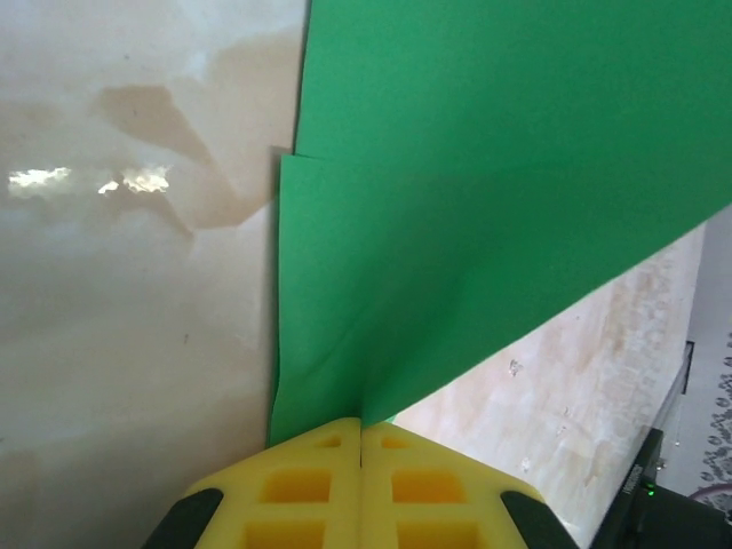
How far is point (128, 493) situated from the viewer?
6.5 cm

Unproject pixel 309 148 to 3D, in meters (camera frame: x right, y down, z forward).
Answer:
(-0.008, -0.022, 0.078)

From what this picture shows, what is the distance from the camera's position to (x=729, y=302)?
557 millimetres

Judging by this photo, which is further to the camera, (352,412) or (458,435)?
(458,435)

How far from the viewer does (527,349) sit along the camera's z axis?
168mm

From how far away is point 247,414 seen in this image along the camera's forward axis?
0.257ft

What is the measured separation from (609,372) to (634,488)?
168 millimetres

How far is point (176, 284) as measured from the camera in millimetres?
65

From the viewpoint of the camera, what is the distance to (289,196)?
0.076 metres

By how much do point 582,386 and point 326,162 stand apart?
0.693 feet

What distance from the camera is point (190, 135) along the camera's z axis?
63 millimetres

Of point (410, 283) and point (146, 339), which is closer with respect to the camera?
point (146, 339)

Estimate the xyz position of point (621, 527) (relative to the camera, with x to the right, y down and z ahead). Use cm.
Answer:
(20.6, 19.5, 34.8)

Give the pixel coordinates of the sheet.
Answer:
(458, 229)

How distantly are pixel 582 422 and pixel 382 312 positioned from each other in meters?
0.207

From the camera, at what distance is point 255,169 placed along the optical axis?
0.071 metres

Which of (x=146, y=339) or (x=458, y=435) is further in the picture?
(x=458, y=435)

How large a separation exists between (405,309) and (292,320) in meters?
0.024
